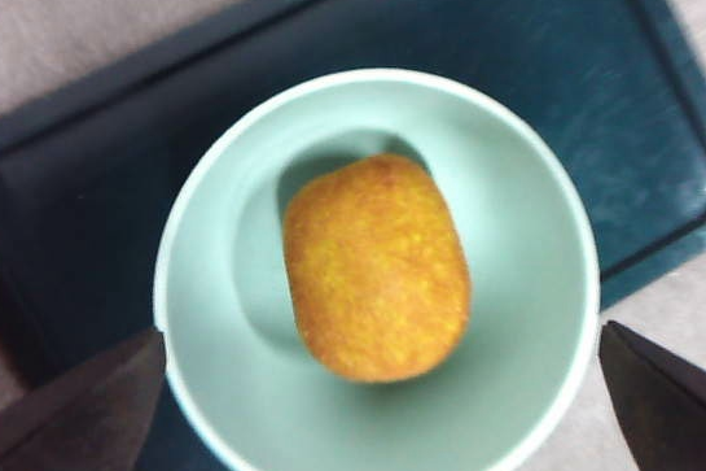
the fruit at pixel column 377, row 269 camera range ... 178 millimeters
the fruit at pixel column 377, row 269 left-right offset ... 3 millimeters to the left
